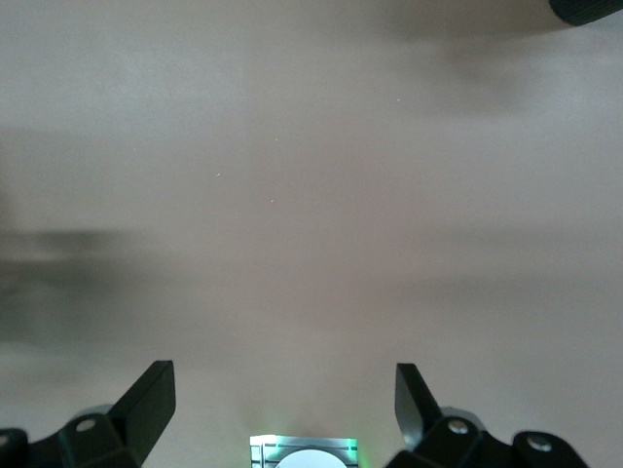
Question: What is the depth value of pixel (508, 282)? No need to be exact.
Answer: 59 cm

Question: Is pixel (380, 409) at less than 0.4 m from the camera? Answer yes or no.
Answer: No

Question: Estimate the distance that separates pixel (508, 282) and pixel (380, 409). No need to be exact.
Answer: 31 cm

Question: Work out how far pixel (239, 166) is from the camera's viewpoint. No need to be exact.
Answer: 56 cm

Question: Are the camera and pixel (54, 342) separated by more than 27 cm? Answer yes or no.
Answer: Yes

